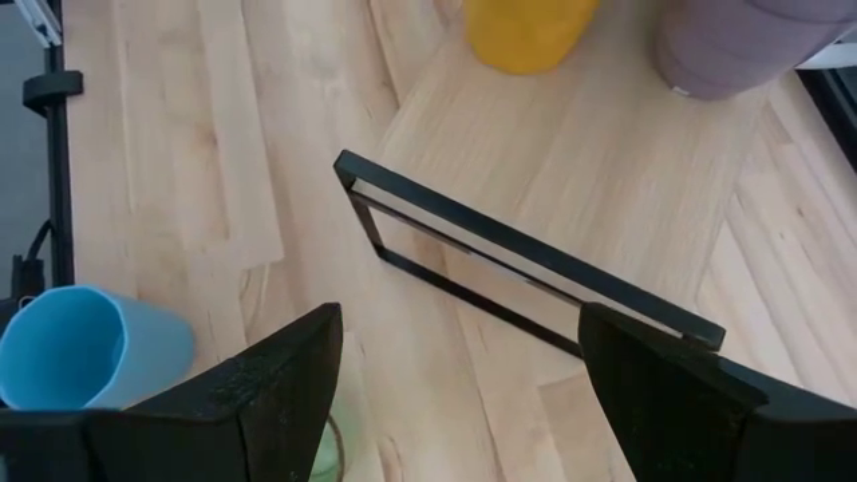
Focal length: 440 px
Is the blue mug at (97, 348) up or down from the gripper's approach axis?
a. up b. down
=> b
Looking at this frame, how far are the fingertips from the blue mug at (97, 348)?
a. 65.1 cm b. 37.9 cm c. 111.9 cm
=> b
